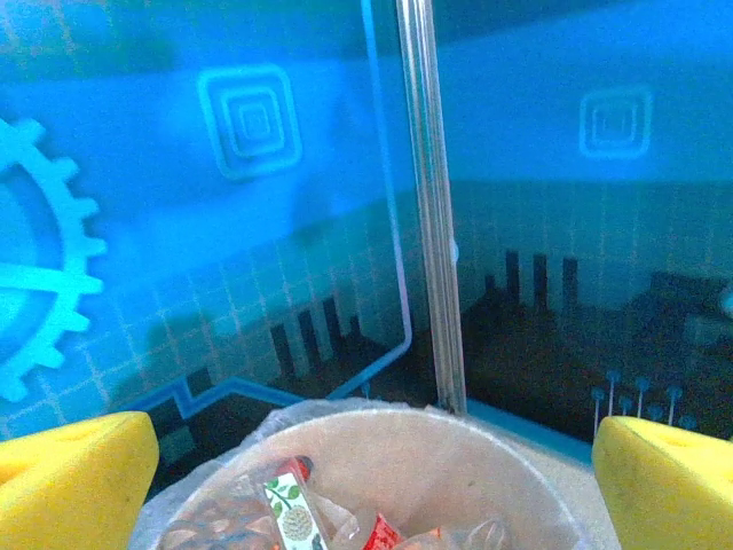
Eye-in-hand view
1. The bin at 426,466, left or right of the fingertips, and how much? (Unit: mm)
45 right
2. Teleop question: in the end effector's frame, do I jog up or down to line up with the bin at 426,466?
down
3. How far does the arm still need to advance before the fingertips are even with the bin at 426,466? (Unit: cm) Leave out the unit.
19
